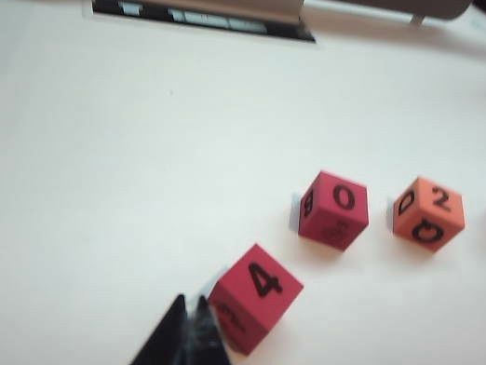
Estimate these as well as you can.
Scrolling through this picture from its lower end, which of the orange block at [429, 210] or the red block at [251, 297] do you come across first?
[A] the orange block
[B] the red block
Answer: B
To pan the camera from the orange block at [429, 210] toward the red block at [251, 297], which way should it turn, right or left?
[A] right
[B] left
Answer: B
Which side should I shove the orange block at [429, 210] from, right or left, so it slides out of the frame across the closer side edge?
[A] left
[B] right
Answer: A
